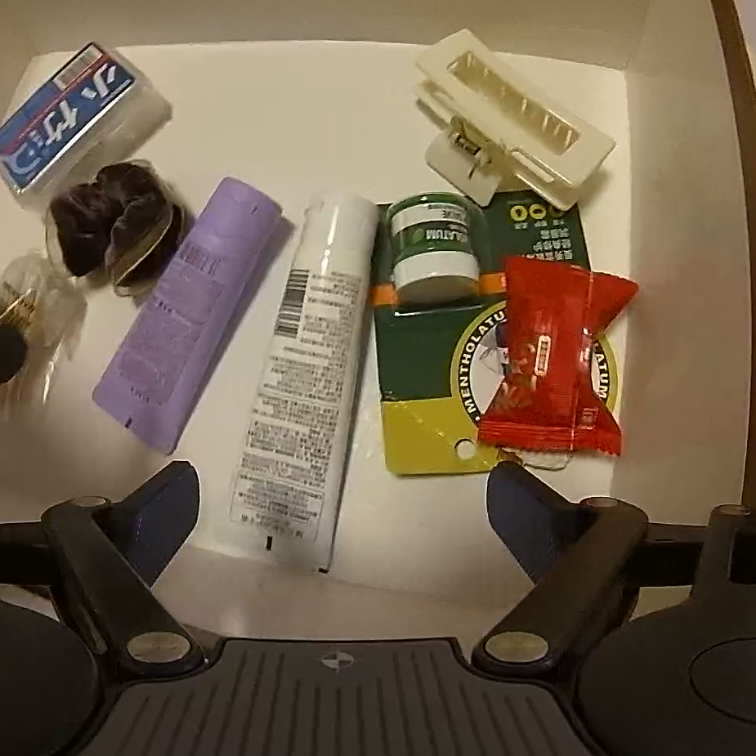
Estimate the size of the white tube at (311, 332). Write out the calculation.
Real span: about 14.1 cm
Opposite edges: (276, 562), (333, 193)
Apparent span = sqrt((333 - 276)^2 + (562 - 193)^2) = 373 px
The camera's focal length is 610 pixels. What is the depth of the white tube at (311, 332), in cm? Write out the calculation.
Depth = focal length * real span / apparent span = 610 * 14.1 / 373 = 23.1 cm
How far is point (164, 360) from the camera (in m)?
0.23
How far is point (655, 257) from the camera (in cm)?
19.6
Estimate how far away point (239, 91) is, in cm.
28.0
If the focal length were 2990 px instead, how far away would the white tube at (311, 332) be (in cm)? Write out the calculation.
Depth = focal length * real span / apparent span = 2990 * 14.1 / 373 = 113.0 cm
